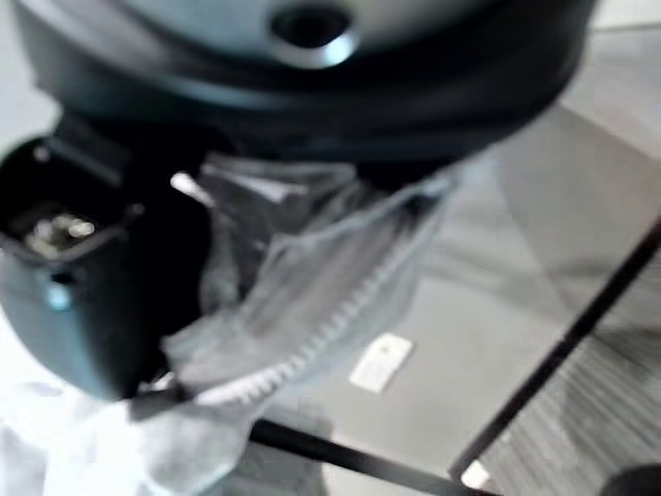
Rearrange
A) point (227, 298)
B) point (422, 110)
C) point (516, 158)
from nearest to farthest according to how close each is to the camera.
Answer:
point (422, 110) → point (227, 298) → point (516, 158)

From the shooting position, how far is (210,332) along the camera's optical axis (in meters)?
0.075

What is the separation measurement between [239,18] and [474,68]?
38mm

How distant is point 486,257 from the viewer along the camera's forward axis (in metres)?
0.642

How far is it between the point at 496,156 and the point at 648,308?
484 mm

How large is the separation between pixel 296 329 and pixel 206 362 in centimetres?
2.3

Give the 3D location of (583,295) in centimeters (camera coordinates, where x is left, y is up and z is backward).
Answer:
(-54.6, -7.8, -66.8)

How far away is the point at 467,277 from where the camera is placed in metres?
0.657

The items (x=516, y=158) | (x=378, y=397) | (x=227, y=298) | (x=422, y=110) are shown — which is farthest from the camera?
(x=378, y=397)

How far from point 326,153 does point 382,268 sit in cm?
3.1

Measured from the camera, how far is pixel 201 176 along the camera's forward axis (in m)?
0.072

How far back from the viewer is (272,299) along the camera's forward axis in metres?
0.077

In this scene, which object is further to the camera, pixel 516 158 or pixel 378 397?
pixel 378 397

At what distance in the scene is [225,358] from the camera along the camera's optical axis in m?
0.076

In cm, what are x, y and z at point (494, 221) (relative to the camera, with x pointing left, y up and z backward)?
(-32.7, 7.3, -61.7)

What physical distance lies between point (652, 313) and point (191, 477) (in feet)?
2.997

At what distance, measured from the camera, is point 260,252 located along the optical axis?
0.076 meters

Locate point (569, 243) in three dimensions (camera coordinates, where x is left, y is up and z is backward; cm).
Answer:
(-48.7, 3.1, -62.9)

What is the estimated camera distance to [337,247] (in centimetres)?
7.7

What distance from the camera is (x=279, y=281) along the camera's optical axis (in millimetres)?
77

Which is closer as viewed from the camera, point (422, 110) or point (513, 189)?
point (422, 110)

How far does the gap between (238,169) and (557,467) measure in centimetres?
96.6

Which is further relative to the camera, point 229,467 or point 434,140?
point 229,467
